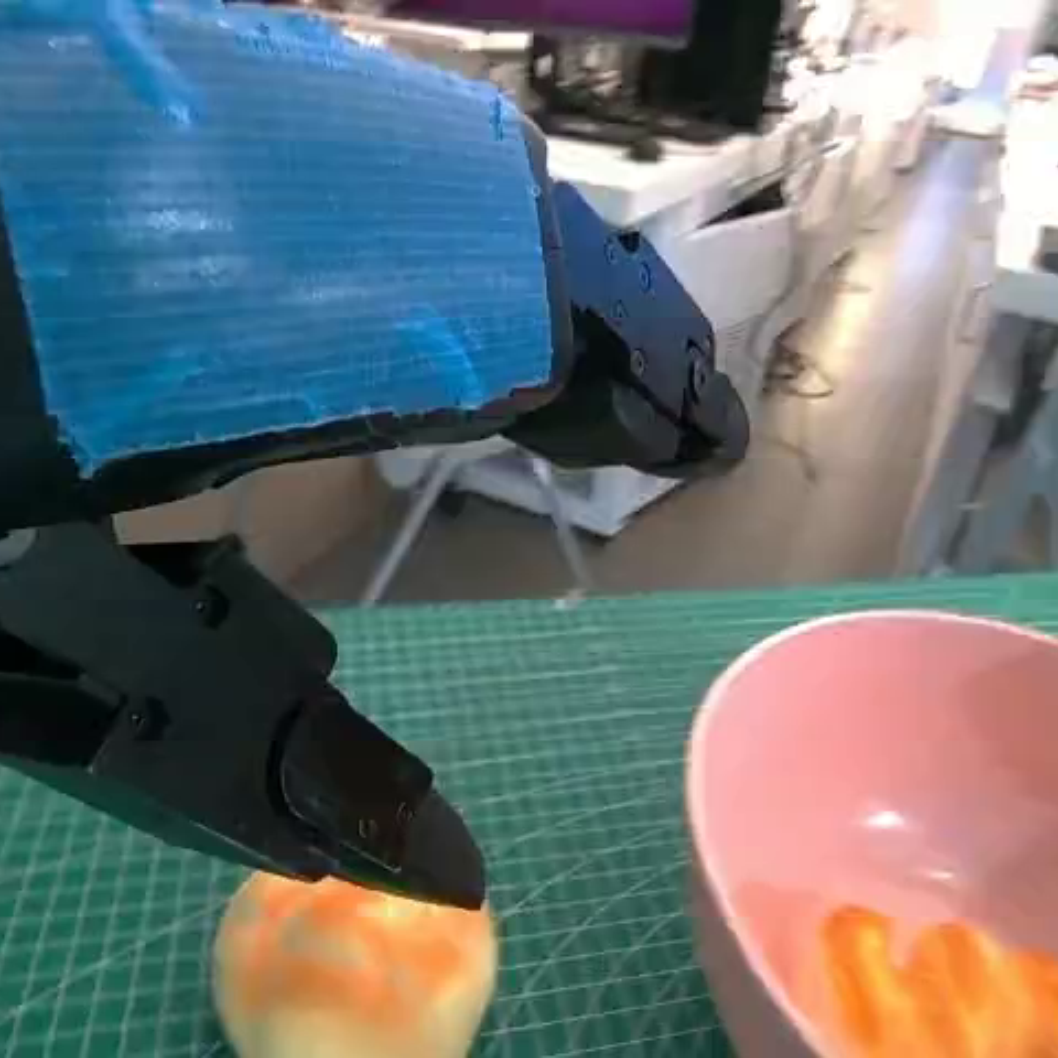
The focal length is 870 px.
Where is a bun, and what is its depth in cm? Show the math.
Position in the image: (355, 970)
Endpoints: (212, 965), (497, 965)
Apparent size = 497 − 212 = 285 px
True size ≈ 7.5 cm
Distance = focal length × true size / apparent size = 870 × 7.5 / 285 = 22.9 cm
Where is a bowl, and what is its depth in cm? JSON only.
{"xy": [948, 772], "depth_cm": 30.4}
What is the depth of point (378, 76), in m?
0.064
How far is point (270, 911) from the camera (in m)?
0.225
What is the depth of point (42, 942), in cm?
26.1
